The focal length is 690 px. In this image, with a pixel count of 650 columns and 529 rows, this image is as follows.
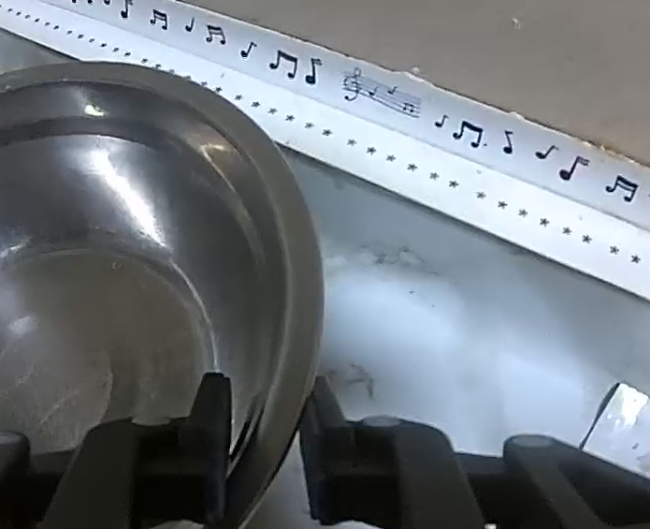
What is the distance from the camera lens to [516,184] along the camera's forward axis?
168 millimetres

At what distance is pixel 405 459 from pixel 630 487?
3.0cm

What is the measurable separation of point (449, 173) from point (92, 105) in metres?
0.099

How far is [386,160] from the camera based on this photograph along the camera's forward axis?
0.583 feet

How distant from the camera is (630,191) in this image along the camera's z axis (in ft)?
0.506

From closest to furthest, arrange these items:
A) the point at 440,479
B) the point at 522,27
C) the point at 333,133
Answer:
1. the point at 440,479
2. the point at 522,27
3. the point at 333,133

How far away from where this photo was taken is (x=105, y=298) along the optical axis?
0.188 meters

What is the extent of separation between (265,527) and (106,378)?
0.060m

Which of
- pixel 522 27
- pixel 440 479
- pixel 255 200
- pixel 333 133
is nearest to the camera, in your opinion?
pixel 440 479

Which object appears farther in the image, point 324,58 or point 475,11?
point 324,58

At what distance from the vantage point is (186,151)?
0.586 ft

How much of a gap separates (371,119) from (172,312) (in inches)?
2.94

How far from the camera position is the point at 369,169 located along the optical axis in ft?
0.585

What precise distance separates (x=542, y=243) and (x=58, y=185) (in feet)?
0.442

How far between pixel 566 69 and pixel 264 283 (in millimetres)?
82

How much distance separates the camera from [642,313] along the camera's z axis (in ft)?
0.531

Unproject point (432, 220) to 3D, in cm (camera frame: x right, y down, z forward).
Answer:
(2.9, -1.1, 18.4)

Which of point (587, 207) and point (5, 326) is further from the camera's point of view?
point (5, 326)

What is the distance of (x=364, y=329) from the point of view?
21.3 centimetres

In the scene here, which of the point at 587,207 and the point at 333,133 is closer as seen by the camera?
the point at 587,207

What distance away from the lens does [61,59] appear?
226 mm

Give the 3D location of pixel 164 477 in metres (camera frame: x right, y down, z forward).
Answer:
(-0.021, 0.029, 0.090)

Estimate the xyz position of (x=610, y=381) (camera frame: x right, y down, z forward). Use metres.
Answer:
(0.085, 0.035, 0.192)
